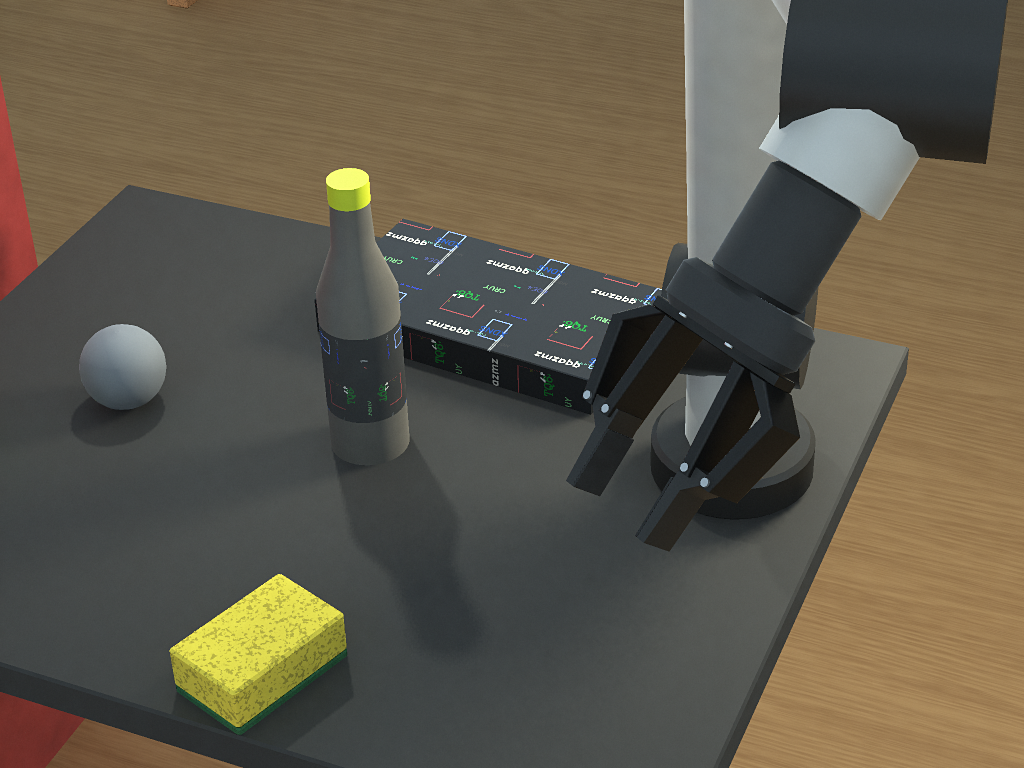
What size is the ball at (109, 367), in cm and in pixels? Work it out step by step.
True span ≈ 6.5 cm
Endpoints: (79, 367), (165, 367)
Span in pixels = 165 - 79 = 86 px
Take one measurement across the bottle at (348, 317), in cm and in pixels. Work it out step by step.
True span ≈ 6.0 cm
Endpoints: (318, 320), (400, 313)
Span in pixels = √((400 - 318)² + (320 - 313)²) = 82 px
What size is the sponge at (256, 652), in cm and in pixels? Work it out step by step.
True span ≈ 10.7 cm
Endpoints: (192, 701), (325, 602)
Span in pixels = √((325 - 192)² + (701 - 602)²) = 166 px
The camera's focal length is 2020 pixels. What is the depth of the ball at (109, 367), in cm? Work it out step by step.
Distance = focal length · true span / span in pixels = 2020 · 6.5 / 86 = 152.7 cm
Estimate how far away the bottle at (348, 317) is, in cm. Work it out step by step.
Distance = focal length · true span / span in pixels = 2020 · 6.0 / 82 = 147.8 cm
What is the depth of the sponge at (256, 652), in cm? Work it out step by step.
Distance = focal length · true span / span in pixels = 2020 · 10.7 / 166 = 130.2 cm
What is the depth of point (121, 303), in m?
1.707
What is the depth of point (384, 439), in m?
1.511
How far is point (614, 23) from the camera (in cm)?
363.0
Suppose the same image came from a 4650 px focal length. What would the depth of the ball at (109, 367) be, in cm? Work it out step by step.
Distance = focal length · true span / span in pixels = 4650 · 6.5 / 86 = 351.5 cm
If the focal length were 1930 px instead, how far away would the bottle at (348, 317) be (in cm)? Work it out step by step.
Distance = focal length · true span / span in pixels = 1930 · 6.0 / 82 = 141.2 cm
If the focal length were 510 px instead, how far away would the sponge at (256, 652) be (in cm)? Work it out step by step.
Distance = focal length · true span / span in pixels = 510 · 10.7 / 166 = 32.9 cm
